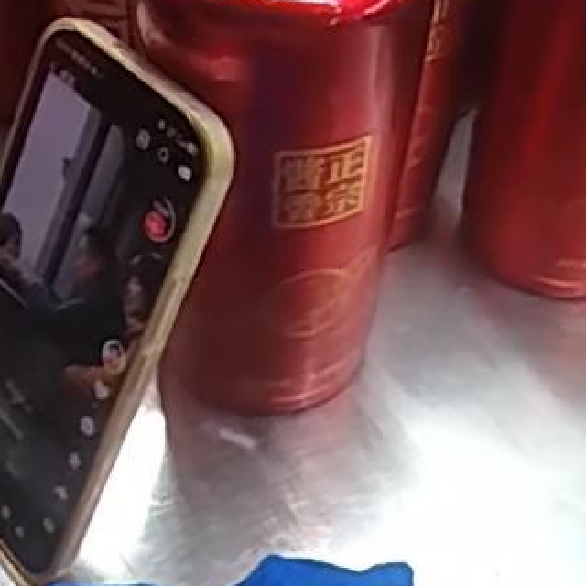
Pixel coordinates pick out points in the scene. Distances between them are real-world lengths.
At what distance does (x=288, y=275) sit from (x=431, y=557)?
0.338 feet

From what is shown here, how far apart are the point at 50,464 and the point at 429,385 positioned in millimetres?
145

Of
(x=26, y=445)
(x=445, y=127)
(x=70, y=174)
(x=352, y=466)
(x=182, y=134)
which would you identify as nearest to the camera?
(x=182, y=134)

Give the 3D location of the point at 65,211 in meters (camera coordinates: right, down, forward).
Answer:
(-0.065, -0.023, 0.296)

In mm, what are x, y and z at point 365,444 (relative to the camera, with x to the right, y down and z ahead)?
(25, 53, 370)

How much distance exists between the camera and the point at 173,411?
1.247 ft

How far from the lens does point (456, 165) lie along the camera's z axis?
0.444m

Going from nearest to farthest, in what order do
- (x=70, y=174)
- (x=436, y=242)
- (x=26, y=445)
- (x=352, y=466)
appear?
(x=70, y=174)
(x=26, y=445)
(x=352, y=466)
(x=436, y=242)

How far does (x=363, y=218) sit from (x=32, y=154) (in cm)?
10.0

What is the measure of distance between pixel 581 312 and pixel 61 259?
0.215 m

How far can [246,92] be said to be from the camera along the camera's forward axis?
0.278 meters

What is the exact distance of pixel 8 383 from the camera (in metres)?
0.322

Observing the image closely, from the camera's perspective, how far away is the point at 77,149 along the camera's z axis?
291mm

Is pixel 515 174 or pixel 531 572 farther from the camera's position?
pixel 515 174

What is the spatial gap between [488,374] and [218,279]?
0.120m

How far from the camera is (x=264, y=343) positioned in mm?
346

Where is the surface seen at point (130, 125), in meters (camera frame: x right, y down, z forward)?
(-0.043, -0.045, 0.275)

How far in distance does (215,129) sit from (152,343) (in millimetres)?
62

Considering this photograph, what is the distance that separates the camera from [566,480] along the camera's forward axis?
0.361 metres

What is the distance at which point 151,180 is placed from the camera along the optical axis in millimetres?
274

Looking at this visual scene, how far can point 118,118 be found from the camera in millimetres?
278

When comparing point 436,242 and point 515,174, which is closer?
point 515,174

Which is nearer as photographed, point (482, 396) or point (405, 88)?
point (405, 88)
